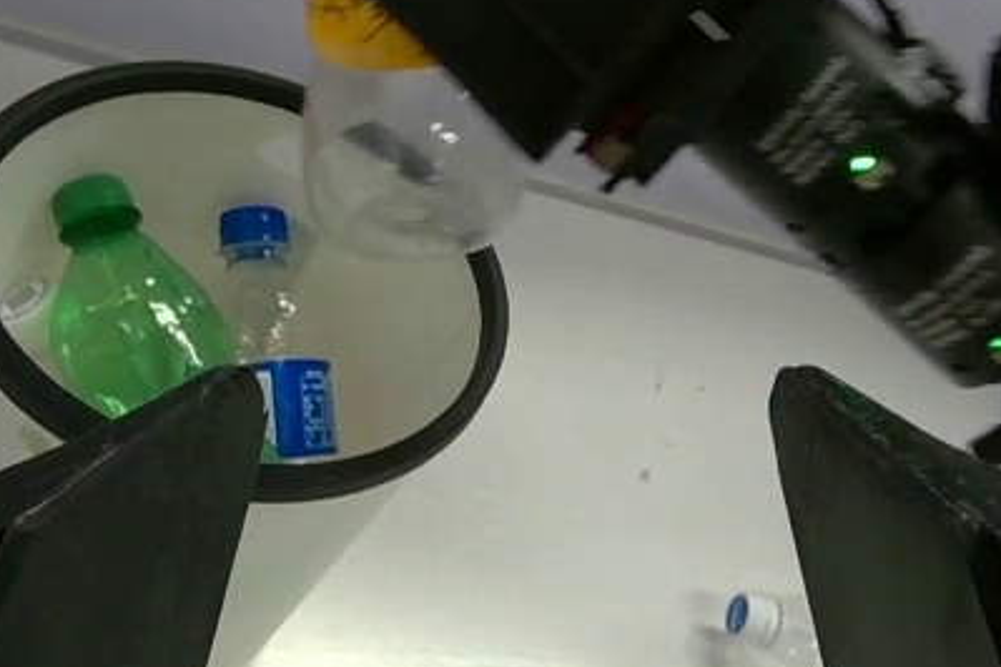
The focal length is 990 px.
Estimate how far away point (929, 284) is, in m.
0.24
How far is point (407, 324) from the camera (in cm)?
41.6
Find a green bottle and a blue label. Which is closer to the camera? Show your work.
Green bottle: pixel (134, 327), depth ≈ 36.0 cm
Blue label: pixel (302, 427), depth ≈ 40.0 cm
Compare the depths: 36.0 < 40.0
Closer to the camera: green bottle
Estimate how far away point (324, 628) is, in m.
0.52
